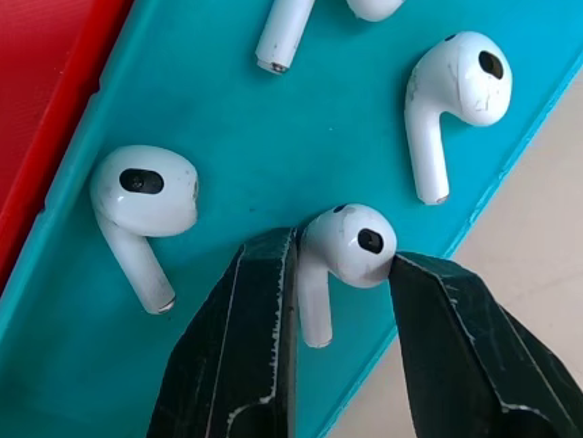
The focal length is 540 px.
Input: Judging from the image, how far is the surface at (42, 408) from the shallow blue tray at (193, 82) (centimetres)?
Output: It comes to 6.5 cm.
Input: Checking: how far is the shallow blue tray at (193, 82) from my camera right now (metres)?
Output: Depth: 0.089 m.
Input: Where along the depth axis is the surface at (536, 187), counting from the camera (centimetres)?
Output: 11.3 cm or so.
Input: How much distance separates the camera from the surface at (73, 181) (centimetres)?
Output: It's about 6.7 cm away.
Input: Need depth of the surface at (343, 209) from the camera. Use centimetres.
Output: I'd estimate 9.9 cm.
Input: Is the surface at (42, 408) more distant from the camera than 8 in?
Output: no
